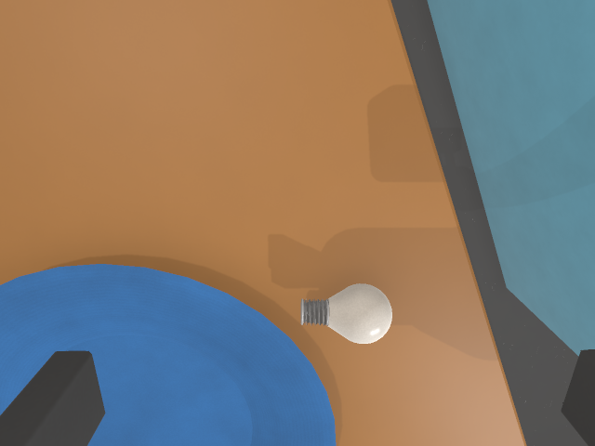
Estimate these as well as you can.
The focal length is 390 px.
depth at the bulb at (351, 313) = 18.9 cm
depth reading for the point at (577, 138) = 54.6 cm
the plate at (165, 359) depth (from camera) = 22.4 cm
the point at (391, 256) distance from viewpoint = 20.8 cm
